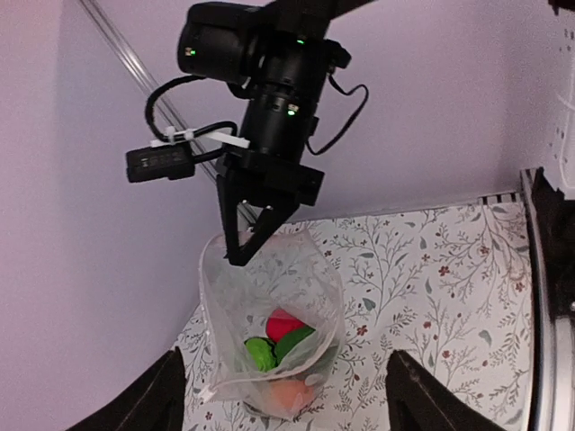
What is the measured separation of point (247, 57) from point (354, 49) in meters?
0.332

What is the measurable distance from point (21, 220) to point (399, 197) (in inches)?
31.81

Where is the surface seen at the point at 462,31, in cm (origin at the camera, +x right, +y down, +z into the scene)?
(27.8, -29.0, 37.2)

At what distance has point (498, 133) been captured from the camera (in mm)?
458

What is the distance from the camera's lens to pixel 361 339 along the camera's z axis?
440 mm

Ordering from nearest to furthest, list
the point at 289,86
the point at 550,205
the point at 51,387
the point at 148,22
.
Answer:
the point at 289,86 < the point at 550,205 < the point at 51,387 < the point at 148,22

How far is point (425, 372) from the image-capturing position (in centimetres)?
7.5

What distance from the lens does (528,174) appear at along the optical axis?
0.463 metres

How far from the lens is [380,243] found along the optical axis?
57.1 cm

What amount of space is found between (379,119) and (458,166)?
0.616 ft

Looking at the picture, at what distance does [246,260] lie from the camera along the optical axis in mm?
268

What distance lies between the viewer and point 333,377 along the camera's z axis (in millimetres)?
414

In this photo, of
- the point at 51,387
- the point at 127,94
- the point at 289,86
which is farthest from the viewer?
the point at 127,94

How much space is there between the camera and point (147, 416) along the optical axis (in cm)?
6.3

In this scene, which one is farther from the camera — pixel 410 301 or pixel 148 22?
pixel 148 22

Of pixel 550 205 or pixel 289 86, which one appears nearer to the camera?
pixel 289 86

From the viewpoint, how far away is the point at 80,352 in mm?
507

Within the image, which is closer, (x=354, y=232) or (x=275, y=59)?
(x=275, y=59)

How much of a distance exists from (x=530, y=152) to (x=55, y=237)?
3.130 feet

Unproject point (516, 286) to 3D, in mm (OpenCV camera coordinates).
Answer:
(329, 102, 348)

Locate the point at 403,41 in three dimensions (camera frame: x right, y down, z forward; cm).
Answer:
(19.3, -28.7, 42.8)

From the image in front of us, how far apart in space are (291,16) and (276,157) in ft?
0.333

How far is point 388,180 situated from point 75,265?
2.292 feet
